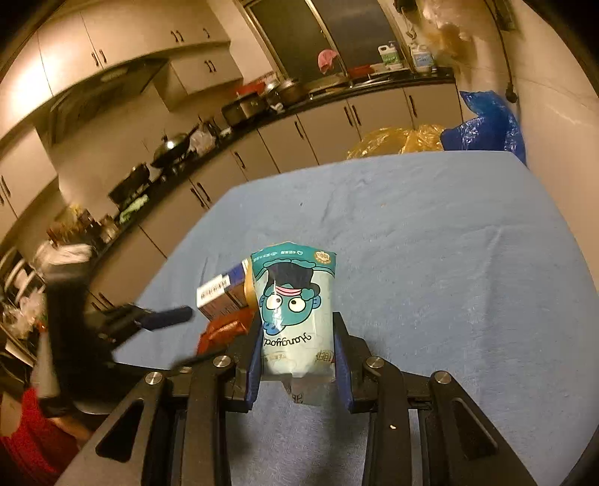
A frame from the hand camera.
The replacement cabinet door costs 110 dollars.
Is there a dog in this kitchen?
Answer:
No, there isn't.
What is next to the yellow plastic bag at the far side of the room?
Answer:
A blue plastic bag is next to it.
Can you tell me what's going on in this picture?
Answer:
A black gripper holds a teal and white packet with a cartoon face over a blue-covered surface, with a kitchen counter and cabinets in the background.
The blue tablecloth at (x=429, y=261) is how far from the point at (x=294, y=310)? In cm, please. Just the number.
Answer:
16.7
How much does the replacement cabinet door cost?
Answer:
The replacement cabinet door costs 110 dollars.
